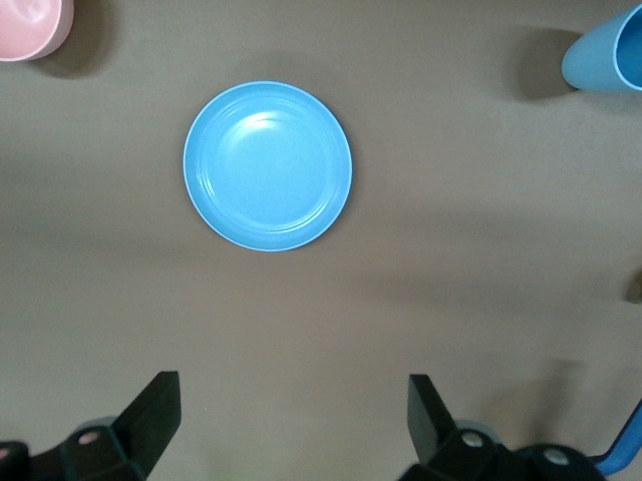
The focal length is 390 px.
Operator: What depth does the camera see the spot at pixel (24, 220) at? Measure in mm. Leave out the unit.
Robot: 501
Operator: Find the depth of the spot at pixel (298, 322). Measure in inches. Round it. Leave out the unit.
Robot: 21
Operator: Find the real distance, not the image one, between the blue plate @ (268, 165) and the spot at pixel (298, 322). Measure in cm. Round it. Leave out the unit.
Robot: 21
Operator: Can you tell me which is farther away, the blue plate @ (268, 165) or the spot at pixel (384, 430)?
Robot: spot at pixel (384, 430)
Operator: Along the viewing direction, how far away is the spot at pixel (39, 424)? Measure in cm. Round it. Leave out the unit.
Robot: 59
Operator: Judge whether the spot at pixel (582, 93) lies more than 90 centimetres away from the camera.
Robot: no
